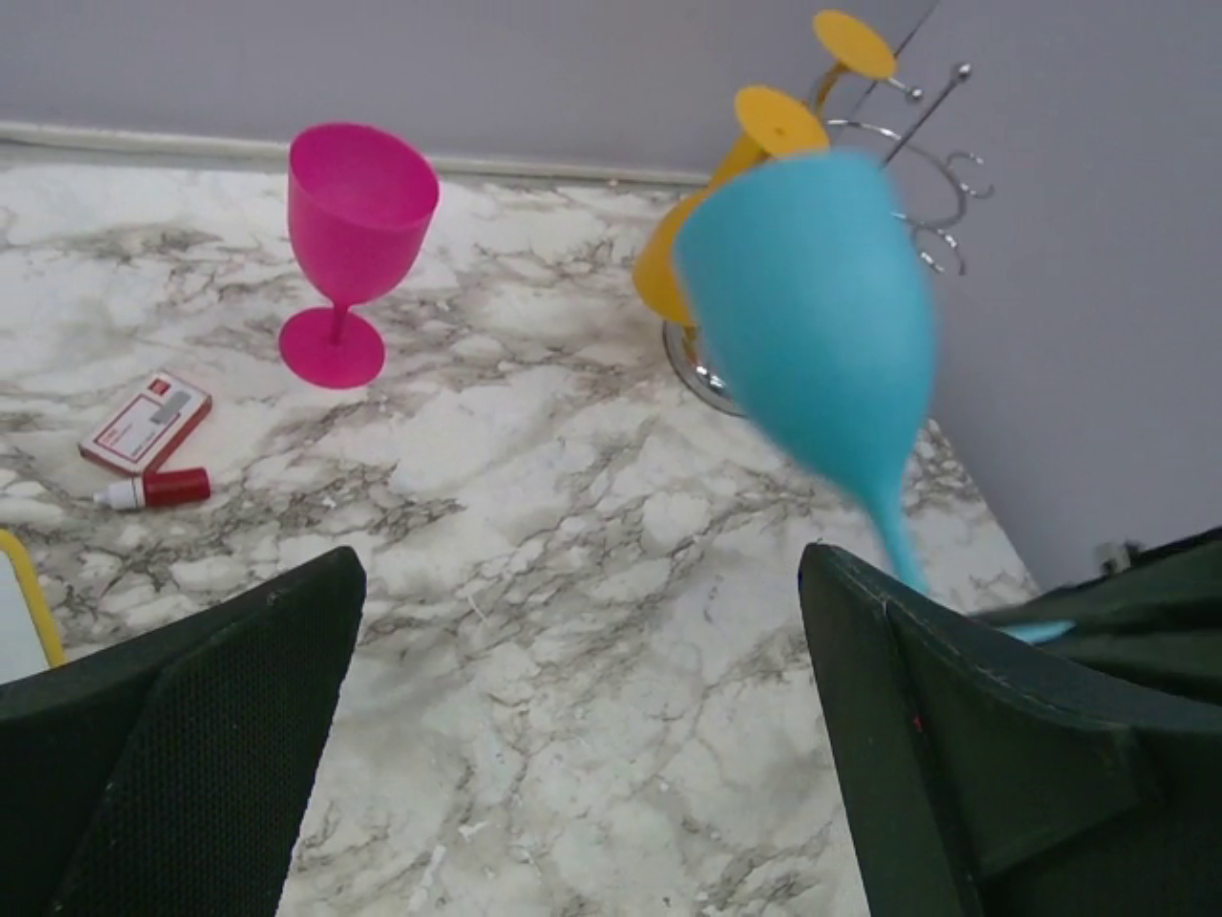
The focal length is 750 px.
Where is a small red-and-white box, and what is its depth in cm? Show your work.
Pixel: (149, 425)
Endpoints: (107, 467), (190, 384)
Apparent span = sqrt((190 - 107)^2 + (467 - 384)^2) = 117 px
True span: about 7.1 cm
Depth = focal length * true span / apparent span = 750 * 7.1 / 117 = 45.5 cm
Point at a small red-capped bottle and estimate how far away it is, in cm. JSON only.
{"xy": [167, 488], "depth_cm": 43.9}
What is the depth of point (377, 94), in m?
0.636
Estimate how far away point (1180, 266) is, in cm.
65.5
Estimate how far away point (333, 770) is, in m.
0.417
